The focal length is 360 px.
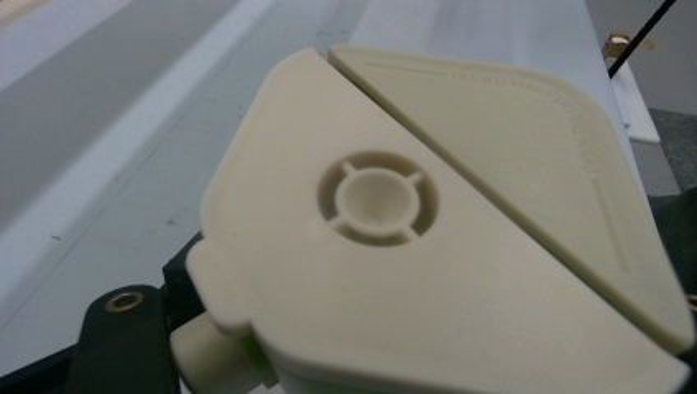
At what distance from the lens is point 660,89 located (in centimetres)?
130.1

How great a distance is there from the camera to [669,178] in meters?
1.04

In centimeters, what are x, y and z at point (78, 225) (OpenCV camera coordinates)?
(-18.6, 1.9, 24.3)

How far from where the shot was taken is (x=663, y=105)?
1241 mm

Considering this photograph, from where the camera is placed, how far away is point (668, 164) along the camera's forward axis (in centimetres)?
107.2

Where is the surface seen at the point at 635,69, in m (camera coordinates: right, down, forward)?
(1.111, -0.496, 1.372)

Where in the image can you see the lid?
[428,229]

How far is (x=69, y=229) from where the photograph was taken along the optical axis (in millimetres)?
241

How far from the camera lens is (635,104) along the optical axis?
122.7 centimetres

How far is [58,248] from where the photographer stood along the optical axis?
234mm

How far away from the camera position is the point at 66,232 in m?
0.24
